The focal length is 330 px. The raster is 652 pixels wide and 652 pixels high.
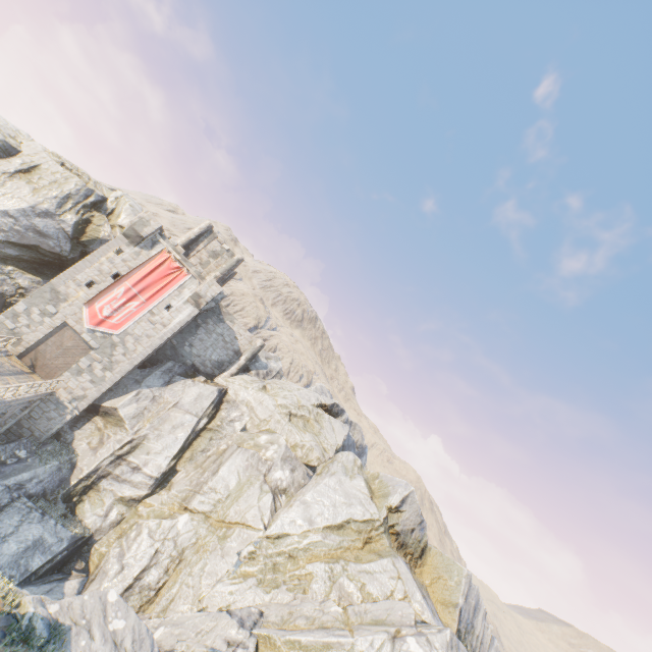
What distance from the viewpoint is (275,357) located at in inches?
1480

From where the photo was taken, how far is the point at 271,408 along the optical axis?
29.6m

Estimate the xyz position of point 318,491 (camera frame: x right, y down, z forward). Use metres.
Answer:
(-0.52, 11.21, 22.08)

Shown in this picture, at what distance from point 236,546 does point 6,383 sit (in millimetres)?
17071

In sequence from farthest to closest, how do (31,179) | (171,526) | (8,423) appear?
(31,179)
(8,423)
(171,526)

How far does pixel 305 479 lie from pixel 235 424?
27.6 feet

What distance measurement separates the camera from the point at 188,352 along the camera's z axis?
3153 centimetres

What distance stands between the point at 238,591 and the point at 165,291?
22471 mm

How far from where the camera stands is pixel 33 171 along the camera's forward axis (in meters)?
28.0

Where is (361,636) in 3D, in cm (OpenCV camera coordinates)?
(138, 1222, 1284)

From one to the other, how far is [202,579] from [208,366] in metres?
18.1

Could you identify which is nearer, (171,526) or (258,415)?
(171,526)

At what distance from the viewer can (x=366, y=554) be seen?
65.6 feet

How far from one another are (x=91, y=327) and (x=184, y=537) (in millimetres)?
17457

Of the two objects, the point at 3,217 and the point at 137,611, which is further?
the point at 3,217

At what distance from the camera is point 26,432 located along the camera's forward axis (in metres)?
24.0

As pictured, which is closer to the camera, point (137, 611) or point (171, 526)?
point (137, 611)

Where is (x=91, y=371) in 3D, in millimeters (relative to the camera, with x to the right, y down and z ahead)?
(-18649, 3600, 25891)

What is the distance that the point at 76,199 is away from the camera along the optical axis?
91.9 ft

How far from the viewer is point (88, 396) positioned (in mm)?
25594

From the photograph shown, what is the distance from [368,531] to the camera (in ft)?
68.7

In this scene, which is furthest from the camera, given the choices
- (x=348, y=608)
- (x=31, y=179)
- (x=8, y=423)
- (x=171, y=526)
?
(x=31, y=179)

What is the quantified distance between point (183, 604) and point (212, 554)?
2.43 metres
